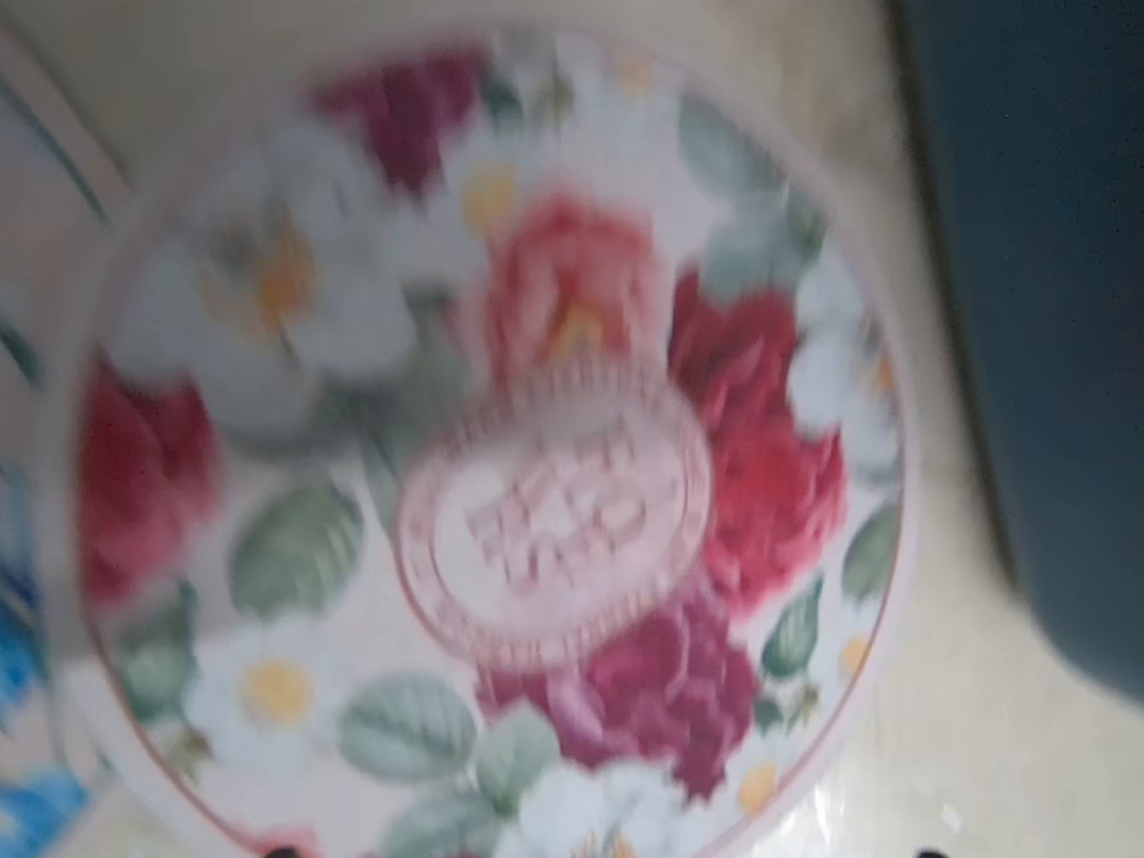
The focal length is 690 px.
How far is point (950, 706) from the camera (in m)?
0.179
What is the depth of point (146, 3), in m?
0.105
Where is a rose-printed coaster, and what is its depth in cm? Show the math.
Pixel: (482, 439)
Edge pixels: (75, 570), (907, 395)
Span in the image = sqrt((907 - 75)**2 + (570 - 395)**2) = 850 px
Real span ~ 16.4 cm
Distance from the camera = focal length * real span / span in the image = 690 * 16.4 / 850 = 13.3 cm
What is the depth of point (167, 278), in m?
0.110
